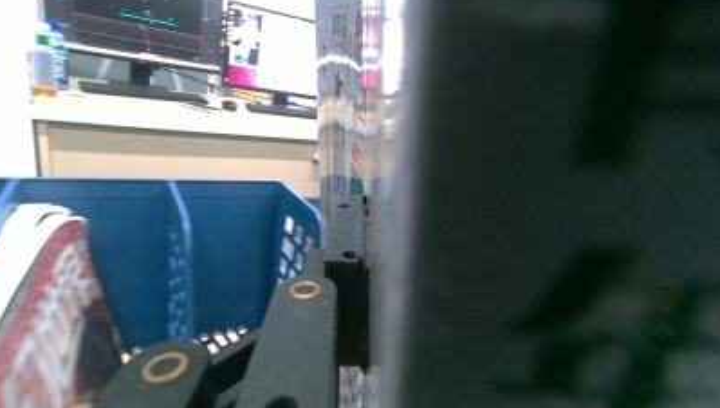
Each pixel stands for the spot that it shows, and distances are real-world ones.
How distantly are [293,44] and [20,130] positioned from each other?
3.526 feet

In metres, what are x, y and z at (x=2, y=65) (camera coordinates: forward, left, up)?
(1.048, 0.966, 0.374)

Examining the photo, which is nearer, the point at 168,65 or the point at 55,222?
the point at 55,222

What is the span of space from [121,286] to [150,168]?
47.42 inches

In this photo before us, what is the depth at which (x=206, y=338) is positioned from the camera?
32.8cm

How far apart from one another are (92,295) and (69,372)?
67 mm

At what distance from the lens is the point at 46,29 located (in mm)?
1110

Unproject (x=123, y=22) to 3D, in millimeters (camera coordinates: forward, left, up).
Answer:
(1492, 911, 700)

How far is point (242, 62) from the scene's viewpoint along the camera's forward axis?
1713mm

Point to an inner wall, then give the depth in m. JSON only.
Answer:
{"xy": [179, 251], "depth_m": 0.231}

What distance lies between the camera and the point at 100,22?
4.789ft

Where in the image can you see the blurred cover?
(563,260)

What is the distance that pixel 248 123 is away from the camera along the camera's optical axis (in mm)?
1461

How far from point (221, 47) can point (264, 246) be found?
5.276 ft

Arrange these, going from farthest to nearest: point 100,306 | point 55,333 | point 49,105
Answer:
point 49,105 → point 100,306 → point 55,333

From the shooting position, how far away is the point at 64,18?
1409mm

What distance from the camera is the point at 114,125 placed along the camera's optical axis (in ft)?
3.997

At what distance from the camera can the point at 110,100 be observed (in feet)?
4.340

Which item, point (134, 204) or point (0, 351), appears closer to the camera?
point (0, 351)
